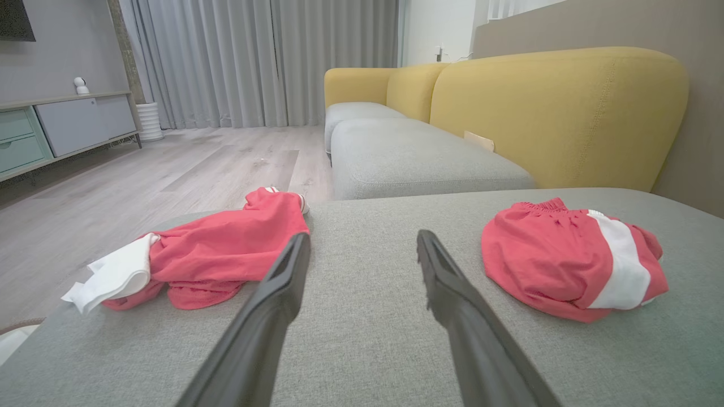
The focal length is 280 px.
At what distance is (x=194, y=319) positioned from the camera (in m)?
0.259

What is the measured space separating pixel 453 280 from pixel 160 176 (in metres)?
2.251

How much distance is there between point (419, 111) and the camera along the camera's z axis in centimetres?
181.6

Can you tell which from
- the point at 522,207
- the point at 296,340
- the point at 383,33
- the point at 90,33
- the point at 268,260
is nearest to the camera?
the point at 296,340

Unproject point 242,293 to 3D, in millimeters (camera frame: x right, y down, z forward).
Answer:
(-125, 81, 285)

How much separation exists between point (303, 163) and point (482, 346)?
7.010 ft

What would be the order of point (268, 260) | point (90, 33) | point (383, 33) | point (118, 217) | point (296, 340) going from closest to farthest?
point (296, 340) → point (268, 260) → point (118, 217) → point (90, 33) → point (383, 33)

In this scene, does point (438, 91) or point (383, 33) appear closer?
point (438, 91)

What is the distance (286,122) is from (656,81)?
3663 mm

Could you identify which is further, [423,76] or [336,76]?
[336,76]

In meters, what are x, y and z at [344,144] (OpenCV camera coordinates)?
(-0.073, -0.292, 1.132)

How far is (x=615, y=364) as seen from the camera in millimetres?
220

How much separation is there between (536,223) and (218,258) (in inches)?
13.31

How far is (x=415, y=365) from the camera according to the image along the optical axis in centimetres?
22.2

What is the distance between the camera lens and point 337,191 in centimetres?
94.0

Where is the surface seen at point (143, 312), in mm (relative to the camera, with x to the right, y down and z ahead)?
(-219, 98, 269)

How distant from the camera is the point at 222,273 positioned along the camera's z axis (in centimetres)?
26.5

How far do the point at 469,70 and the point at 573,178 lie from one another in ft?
2.543

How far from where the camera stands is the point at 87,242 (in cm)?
108.8

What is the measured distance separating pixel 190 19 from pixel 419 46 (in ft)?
8.666

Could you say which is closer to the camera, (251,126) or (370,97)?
(370,97)

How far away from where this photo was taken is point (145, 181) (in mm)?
1726

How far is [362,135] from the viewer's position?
1138 millimetres
